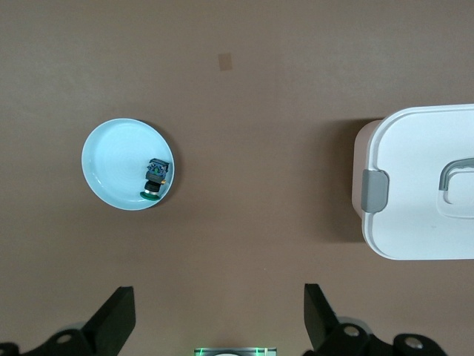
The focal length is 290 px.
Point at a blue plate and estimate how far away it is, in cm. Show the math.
Position in the image: (119, 148)
Edge pixels: (82, 164), (173, 164)
Size in the image = 173 - 82 = 91 px
Actual size ≈ 18.4 cm
Distance = focal length × actual size / size in the image = 290 × 18.4 / 91 = 58.6 cm
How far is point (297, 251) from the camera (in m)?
0.62
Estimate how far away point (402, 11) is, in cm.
50.2
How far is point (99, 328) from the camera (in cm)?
11.4
